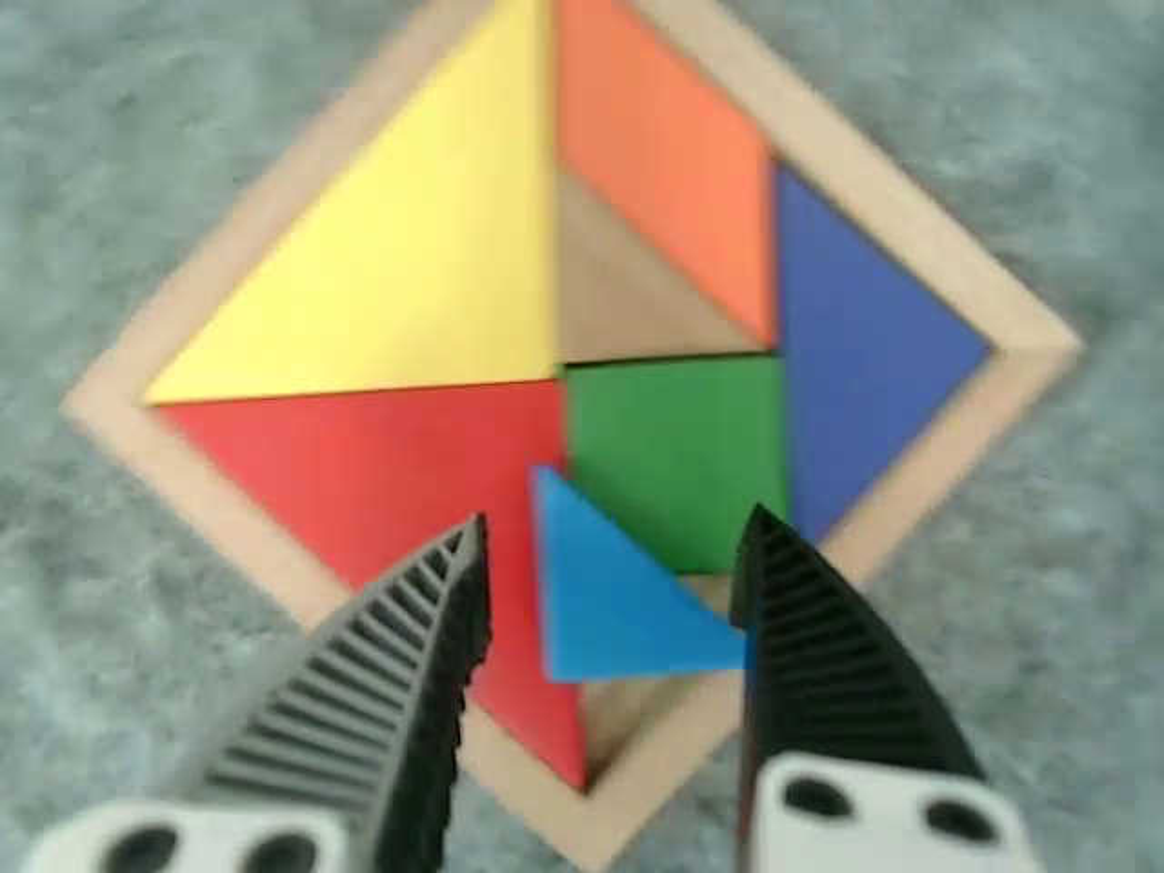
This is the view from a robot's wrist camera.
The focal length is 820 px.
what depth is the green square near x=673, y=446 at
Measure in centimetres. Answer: 13.1 cm
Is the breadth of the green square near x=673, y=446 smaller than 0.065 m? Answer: Yes
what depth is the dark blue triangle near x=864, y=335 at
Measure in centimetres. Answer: 13.0 cm
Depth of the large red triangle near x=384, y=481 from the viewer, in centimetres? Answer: 13.1 cm
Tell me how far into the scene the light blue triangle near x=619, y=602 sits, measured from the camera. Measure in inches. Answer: 5.1 in
